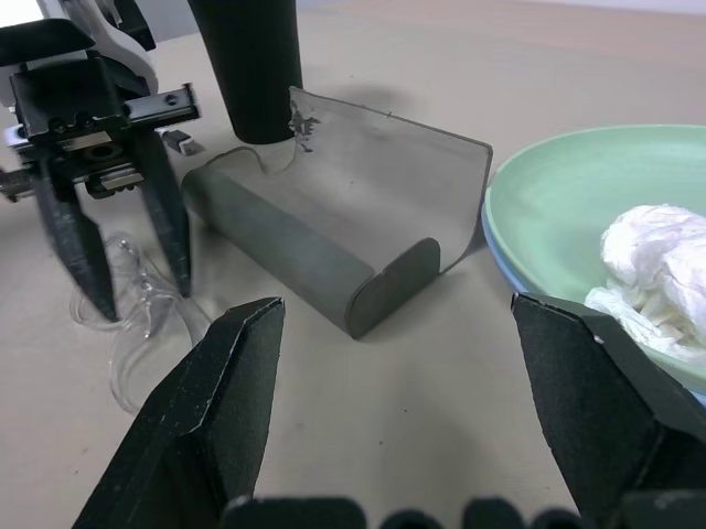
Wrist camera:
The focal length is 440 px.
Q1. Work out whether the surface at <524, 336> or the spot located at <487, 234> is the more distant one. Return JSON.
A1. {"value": "spot located at <487, 234>"}

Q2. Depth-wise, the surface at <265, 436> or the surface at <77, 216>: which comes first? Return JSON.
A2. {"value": "surface at <265, 436>"}

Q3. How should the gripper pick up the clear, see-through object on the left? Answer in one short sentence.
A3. Grip it gently by an edge, since it may be easy to crack or scratch.

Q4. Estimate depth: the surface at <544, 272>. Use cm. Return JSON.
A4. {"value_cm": 18.4}

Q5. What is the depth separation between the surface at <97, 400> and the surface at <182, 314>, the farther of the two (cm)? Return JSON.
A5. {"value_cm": 2.8}

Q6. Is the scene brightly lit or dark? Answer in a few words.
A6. Fairly bright, with soft shadows

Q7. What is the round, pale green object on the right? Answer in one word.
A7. Plate

